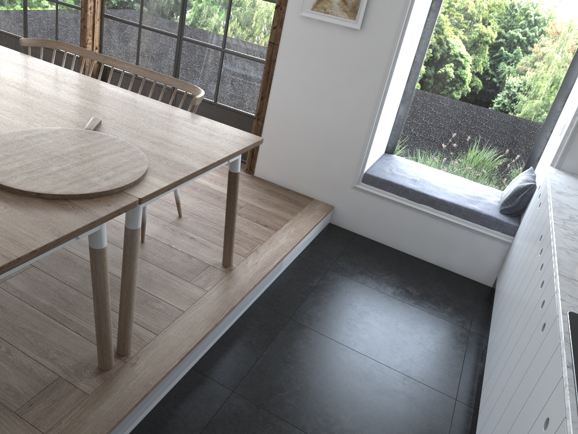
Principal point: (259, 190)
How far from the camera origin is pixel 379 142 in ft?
11.9

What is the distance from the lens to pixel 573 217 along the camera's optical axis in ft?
7.40

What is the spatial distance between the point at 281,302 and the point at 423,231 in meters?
1.24

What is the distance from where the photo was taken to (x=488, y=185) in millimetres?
3701

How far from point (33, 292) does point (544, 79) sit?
11.0 feet

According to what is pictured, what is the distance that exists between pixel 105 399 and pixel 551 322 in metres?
1.55

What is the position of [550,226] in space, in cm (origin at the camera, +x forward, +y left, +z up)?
(219, -127, -16)

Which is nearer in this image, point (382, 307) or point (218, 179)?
point (382, 307)

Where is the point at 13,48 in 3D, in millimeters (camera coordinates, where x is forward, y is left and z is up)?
(4919, 2435, 1398)

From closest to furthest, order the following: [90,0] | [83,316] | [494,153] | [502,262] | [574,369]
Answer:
1. [574,369]
2. [83,316]
3. [502,262]
4. [494,153]
5. [90,0]

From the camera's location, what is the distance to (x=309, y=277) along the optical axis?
3.04 meters

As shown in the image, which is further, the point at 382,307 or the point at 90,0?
the point at 90,0

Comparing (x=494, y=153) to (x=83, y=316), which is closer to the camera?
(x=83, y=316)

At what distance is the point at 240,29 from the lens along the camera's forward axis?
374cm

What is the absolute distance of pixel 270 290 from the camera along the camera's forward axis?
284cm

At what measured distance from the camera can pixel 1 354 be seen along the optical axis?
6.35ft

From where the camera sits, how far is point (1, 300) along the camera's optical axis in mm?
2192

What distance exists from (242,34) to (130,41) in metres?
1.10

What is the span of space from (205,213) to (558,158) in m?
2.14

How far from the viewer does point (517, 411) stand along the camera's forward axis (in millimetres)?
1567

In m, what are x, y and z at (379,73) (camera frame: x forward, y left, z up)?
(3.23, -0.77, 0.76)

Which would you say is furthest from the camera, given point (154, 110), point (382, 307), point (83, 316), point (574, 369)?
point (382, 307)

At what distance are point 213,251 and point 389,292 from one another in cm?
111
